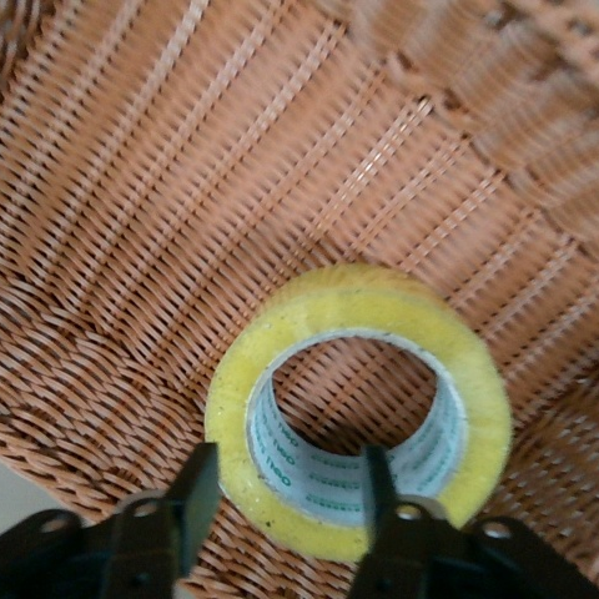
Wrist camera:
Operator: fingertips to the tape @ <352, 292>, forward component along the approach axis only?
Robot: 0.3 in
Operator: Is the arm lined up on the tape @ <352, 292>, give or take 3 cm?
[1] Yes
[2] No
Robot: [2] No
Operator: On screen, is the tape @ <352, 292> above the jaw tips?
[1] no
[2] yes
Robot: [2] yes
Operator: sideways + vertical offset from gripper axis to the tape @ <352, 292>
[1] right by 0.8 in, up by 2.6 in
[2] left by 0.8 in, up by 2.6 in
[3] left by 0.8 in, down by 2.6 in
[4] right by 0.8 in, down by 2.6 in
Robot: [1] right by 0.8 in, up by 2.6 in
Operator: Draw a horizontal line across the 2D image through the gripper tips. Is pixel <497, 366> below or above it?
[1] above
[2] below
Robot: [1] above
